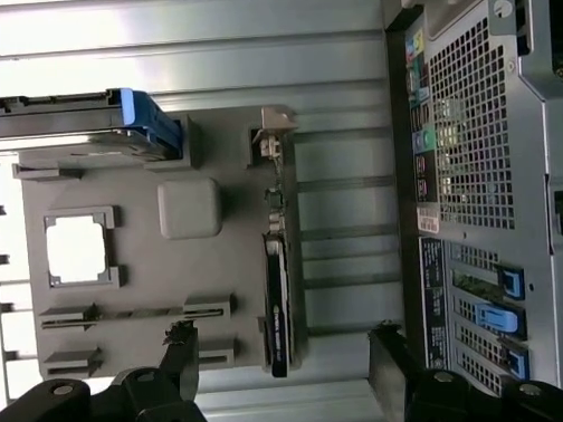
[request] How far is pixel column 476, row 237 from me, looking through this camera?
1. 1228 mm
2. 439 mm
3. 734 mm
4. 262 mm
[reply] 4
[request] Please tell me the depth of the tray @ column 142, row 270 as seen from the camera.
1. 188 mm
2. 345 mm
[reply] 2
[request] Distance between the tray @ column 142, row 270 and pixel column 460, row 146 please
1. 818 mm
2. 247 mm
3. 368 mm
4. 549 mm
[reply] 2
